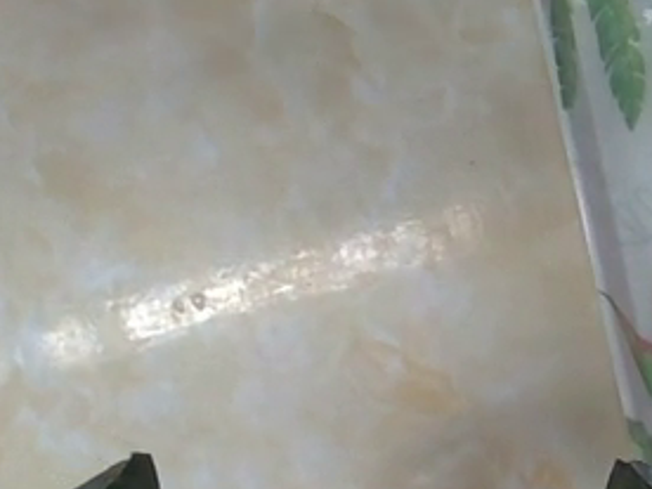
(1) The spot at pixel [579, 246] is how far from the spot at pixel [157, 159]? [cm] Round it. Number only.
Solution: 14
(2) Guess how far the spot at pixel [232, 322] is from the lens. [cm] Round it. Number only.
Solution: 31
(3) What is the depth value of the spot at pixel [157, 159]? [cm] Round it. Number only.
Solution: 31
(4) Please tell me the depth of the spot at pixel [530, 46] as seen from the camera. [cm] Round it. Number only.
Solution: 29
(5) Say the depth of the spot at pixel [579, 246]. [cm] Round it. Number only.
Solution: 29
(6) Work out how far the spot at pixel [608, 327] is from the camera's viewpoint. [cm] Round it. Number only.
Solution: 28
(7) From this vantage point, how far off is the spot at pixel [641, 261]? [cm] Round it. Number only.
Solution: 28
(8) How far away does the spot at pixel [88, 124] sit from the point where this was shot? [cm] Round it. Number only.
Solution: 32
